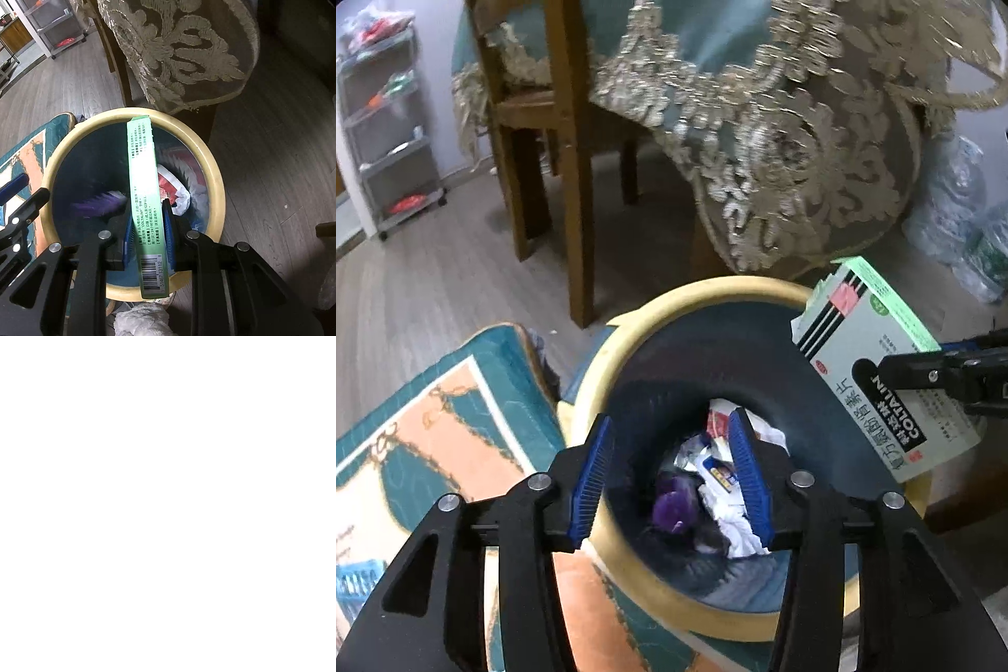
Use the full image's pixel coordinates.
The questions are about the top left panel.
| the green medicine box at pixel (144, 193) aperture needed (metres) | 0.019 |
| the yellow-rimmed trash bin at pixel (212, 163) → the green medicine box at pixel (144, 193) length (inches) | 4.2 |
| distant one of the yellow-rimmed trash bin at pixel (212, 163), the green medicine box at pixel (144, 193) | yellow-rimmed trash bin |
